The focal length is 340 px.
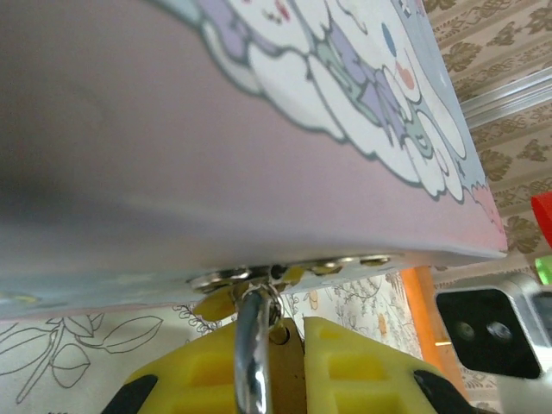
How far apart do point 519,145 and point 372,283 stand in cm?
51.7

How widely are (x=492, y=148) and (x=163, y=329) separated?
0.720 metres

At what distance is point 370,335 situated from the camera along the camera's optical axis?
0.872 ft

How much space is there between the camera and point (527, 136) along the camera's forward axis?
0.620 m

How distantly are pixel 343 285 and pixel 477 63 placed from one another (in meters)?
0.548

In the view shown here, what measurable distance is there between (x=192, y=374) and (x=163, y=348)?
0.154ft

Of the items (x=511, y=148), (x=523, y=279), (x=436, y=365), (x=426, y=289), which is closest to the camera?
(x=523, y=279)

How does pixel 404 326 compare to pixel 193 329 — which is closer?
pixel 193 329

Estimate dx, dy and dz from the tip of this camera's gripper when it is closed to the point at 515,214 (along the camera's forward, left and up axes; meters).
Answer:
(0.495, -0.417, 0.022)

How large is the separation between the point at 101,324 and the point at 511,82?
77.4 centimetres

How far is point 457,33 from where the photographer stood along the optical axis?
20.68 inches

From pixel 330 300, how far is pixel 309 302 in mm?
31

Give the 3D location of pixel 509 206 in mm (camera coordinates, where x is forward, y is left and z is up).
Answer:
(598, -414, 2)

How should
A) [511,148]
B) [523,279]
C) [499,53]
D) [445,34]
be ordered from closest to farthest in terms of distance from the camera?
1. [523,279]
2. [445,34]
3. [499,53]
4. [511,148]

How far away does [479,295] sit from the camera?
0.155m

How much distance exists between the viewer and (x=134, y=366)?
96mm

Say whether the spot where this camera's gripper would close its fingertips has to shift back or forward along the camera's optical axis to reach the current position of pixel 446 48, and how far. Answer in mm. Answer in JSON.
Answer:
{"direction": "forward", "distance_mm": 457}

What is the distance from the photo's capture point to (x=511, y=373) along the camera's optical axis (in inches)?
5.89

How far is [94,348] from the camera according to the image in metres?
0.088

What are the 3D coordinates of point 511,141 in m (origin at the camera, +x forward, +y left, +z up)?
(0.633, -0.443, 0.127)

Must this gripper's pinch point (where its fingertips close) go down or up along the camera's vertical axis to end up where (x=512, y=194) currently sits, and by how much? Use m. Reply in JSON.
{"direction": "up", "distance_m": 0.058}

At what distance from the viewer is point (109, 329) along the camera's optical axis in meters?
0.093

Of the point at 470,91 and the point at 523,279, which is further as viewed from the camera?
the point at 470,91

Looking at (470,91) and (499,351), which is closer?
(499,351)

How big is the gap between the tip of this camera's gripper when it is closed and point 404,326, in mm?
314

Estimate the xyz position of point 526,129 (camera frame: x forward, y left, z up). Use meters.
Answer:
(0.625, -0.466, 0.146)

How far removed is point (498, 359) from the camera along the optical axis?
0.153 m
